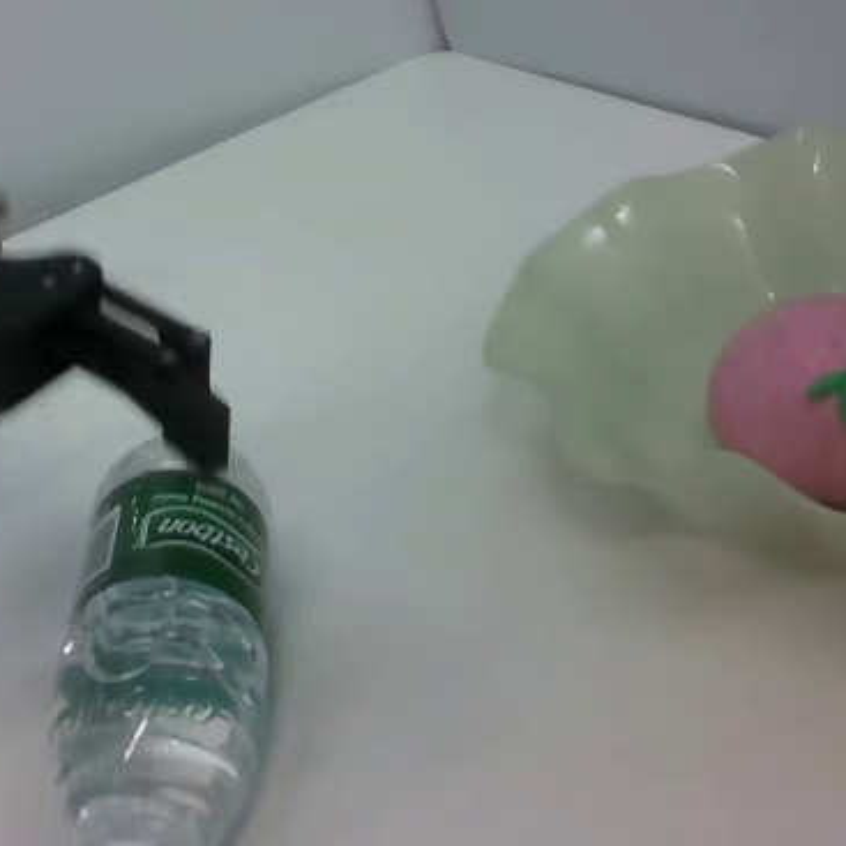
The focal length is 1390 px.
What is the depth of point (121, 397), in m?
0.624
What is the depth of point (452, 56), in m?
0.902
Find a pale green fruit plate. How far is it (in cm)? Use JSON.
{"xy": [621, 310], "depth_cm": 50.5}
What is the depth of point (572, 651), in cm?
40.6
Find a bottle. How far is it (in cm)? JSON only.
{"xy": [164, 662], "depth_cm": 37.1}
